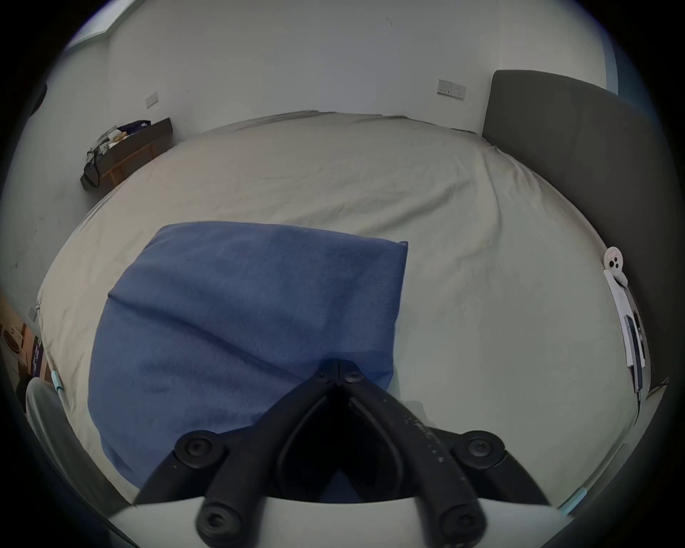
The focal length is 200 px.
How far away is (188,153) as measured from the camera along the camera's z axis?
54.6 centimetres

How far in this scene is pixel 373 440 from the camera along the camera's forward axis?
0.058 meters

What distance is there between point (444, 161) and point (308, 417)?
0.501m

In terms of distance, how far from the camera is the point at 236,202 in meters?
0.240

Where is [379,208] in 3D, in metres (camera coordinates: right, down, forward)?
(0.043, -0.077, 0.225)

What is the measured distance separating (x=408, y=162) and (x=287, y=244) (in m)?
0.343

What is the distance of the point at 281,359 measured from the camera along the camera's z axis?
3.85 inches

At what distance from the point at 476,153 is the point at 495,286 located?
0.603 m

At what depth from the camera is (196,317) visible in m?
0.098

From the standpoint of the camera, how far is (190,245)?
0.114m

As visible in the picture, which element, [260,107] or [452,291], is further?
[260,107]

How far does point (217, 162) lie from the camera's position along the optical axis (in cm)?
38.8

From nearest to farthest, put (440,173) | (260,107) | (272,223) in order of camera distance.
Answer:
1. (272,223)
2. (440,173)
3. (260,107)

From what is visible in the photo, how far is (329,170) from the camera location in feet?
0.986

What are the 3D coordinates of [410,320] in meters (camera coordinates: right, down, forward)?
(0.048, 0.033, 0.138)

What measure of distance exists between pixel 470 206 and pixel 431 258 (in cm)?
14.8

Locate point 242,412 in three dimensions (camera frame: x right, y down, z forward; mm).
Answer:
(-59, 81, 91)

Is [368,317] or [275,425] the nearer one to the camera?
[275,425]

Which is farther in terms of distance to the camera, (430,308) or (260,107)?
(260,107)

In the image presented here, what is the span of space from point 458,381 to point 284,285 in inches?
4.91

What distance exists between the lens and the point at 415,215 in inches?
8.61

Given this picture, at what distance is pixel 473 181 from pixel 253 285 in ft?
1.337

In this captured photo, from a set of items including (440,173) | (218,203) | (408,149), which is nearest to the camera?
(218,203)
